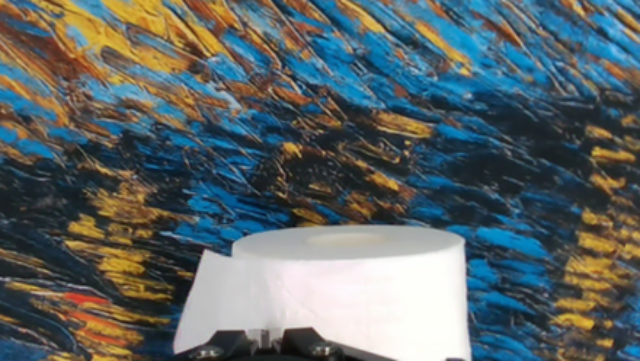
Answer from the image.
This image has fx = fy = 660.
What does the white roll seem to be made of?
It seems to be made of soft, thin paper.
At what distance from the camera does the point at <194, 53> appear, in centimeters? A rough figure will do. Just the number.
37
What's the z-distance of the point at <210, 37> from the camera, in centimeters? A rough figure will do. Just the number.
37
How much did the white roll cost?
The photo can't show what the roll cost, so I can't tell.
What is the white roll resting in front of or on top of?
A blue, black and yellow painted-looking surface
The point at <265, 53>: how much farther than the roll seen at <345, 293>, in centimeters? A rough figure will do. Just the number.
11
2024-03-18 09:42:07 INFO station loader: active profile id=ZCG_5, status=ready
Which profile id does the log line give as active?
ZCG_5
Guess how far the point at <106, 264> is from the lens. Answer in centimeters. A rough figure will do. Just the number.
37
